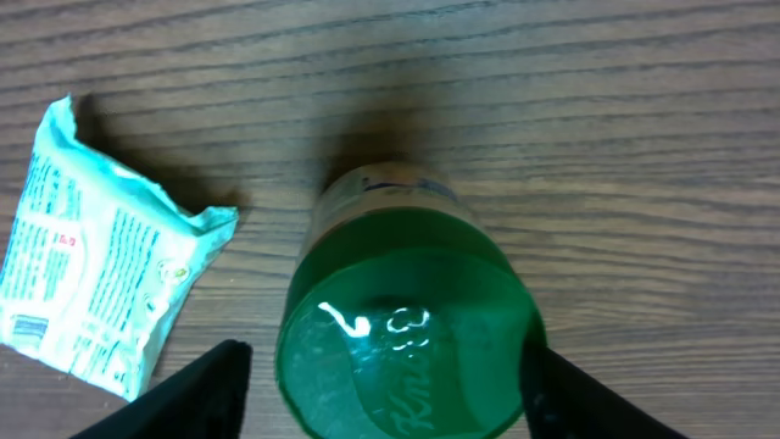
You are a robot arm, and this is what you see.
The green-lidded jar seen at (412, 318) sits 1.5 centimetres from the gripper's fingertips.
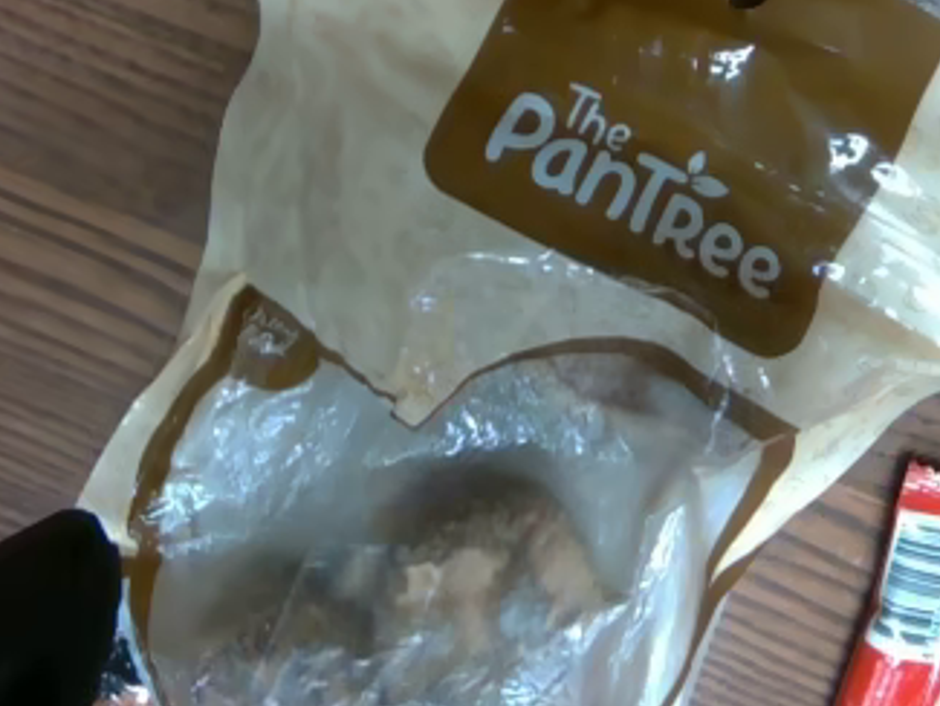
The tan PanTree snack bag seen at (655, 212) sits 7.0 centimetres from the gripper's fingertips.
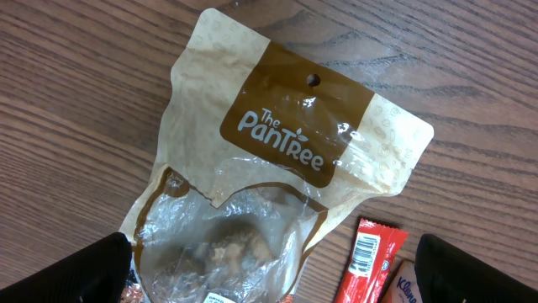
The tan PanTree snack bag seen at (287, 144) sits 7.1 centimetres from the gripper's fingertips.
